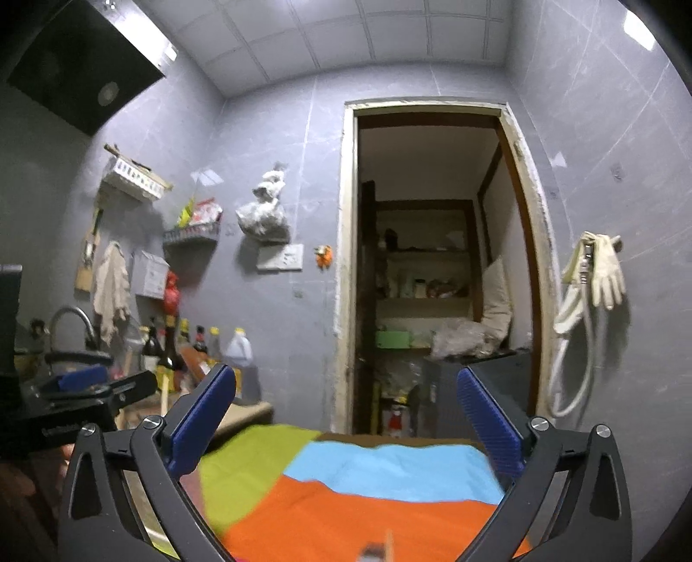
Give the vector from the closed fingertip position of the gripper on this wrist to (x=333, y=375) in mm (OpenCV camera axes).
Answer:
(-31, 234, 676)

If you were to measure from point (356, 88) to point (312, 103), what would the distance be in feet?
0.722

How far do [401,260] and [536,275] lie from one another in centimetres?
140.8

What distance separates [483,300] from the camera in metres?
1.824

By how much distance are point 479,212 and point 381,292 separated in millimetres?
1056

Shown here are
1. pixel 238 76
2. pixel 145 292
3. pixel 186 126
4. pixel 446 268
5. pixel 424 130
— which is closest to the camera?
pixel 145 292

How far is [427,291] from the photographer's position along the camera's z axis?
2047mm

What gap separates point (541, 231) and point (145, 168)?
5.009 feet

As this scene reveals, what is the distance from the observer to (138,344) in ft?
2.521

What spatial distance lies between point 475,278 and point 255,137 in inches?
69.97

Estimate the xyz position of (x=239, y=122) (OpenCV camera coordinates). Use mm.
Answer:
(-546, -873, 1122)

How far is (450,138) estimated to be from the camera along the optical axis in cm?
155.9

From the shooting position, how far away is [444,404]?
1.025 metres

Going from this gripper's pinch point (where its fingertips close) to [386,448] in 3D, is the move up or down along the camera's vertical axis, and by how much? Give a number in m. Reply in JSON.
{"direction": "down", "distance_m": 0.281}

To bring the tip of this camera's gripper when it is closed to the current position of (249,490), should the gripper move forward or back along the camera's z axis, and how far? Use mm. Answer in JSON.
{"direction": "forward", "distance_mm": 166}

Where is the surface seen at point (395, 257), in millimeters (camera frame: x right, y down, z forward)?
(427, -254, 2159)

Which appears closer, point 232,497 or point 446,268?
point 232,497

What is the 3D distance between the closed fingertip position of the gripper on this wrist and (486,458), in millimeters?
482

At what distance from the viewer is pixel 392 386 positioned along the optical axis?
1.934 m

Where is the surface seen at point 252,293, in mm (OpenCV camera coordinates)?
(-322, 16, 910)

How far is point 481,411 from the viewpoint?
0.087m

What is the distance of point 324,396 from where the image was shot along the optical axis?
79.7 cm

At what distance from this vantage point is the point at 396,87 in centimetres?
94.7

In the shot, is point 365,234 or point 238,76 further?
point 365,234

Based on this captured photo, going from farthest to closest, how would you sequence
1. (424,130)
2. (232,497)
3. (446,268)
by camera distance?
1. (446,268)
2. (424,130)
3. (232,497)

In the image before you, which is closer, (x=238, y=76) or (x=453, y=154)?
(x=238, y=76)

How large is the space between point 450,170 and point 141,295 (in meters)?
2.229
